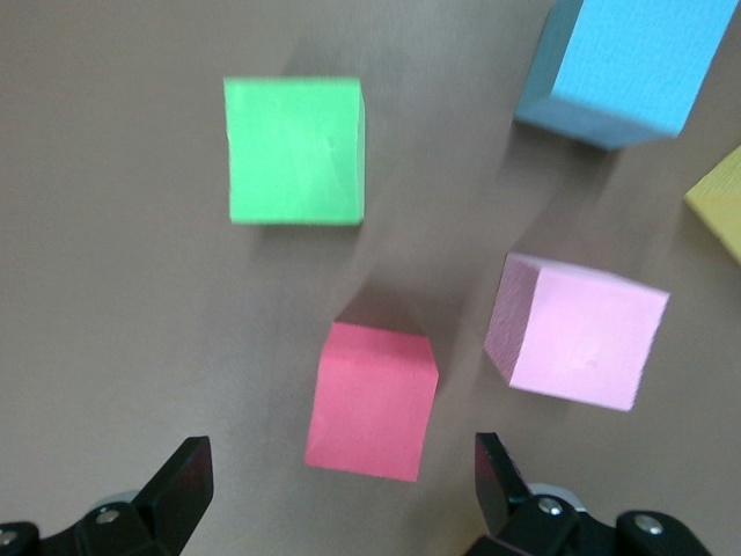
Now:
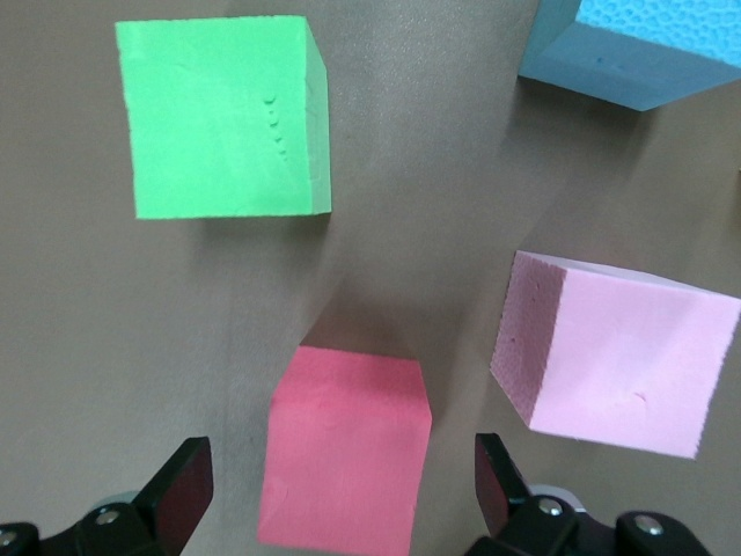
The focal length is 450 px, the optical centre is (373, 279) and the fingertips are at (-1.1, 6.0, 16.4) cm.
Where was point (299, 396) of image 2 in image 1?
[339, 356]
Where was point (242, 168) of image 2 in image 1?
[309, 188]
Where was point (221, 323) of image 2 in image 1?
[272, 302]
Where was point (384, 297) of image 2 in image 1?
[403, 285]
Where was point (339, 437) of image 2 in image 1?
[368, 388]
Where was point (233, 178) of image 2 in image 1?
[302, 195]
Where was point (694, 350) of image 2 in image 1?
[632, 331]
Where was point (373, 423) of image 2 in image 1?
[394, 379]
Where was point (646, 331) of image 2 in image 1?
[598, 316]
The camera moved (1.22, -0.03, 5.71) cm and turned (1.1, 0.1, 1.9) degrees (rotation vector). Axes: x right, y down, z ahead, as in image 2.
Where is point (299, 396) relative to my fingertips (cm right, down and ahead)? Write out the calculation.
Match in image 1: (339, 356)
Lens distortion: small
With the camera's turn undone = (339, 356) rotated by (-1.1, -0.1, -1.9) degrees = (341, 366)
Disparity in x = 341 - 299 = 42 px
Pixels from centre = 341 - 373 = -32 px
Depth = (focal length × move right - pixels from centre × move ahead) / disparity = (450 × 1.22 - (-32) × 5.71) / 42 = (549 - (-182.72)) / 42 = 731.72 / 42 = 17.4 cm
Right of the camera = (x - centre x) × depth / focal length = (299 - 373) × 17.4 / 450 = -2.9 cm
Down from the camera = (y - centre y) × depth / focal length = (396 - 279) × 17.4 / 450 = 4.5 cm
From the fingertips = (right, down, depth) - fingertips = (-2.9, 4.5, 17.4) - (-1.1, 6.0, 16.4) = (-1.8, -1.5, 1.0) cm
Between the fingers? maybe
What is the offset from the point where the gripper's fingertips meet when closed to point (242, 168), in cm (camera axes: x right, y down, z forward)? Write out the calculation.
Match in image 1: (309, 188)
Lens distortion: small
With the camera's turn undone = (309, 188) rotated by (-1.1, -0.1, -1.9) degrees = (306, 199)
Disparity in x = 306 - 242 = 64 px
Pixels from centre = 306 - 373 = -67 px
Depth = (focal length × move right - pixels from centre × move ahead) / disparity = (450 × 1.22 - (-67) × 5.71) / 64 = (549 - (-382.57)) / 64 = 931.57 / 64 = 14.6 cm
Right of the camera = (x - centre x) × depth / focal length = (242 - 373) × 14.6 / 450 = -4.3 cm
Down from the camera = (y - centre y) × depth / focal length = (168 - 279) × 14.6 / 450 = -3.6 cm
From the fingertips = (right, down, depth) - fingertips = (-4.3, -3.6, 14.6) - (-1.1, 6.0, 16.4) = (-3.2, -9.6, -1.8) cm
Between the fingers? no
